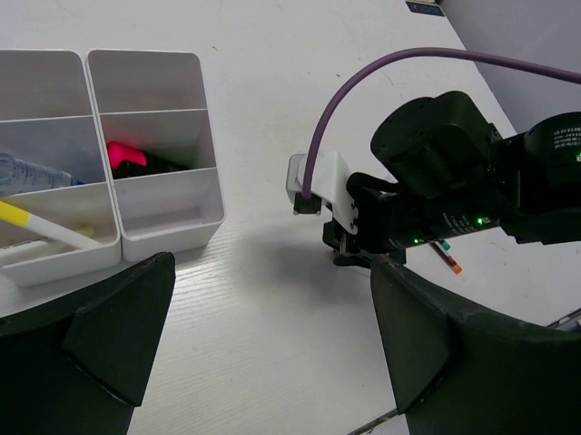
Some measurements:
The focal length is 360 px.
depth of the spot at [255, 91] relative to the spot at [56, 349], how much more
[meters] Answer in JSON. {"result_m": 0.440}
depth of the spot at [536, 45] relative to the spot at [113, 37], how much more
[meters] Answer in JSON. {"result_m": 0.247}
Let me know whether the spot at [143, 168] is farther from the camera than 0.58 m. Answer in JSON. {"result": false}
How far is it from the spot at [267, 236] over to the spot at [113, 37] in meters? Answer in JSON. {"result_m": 0.332}
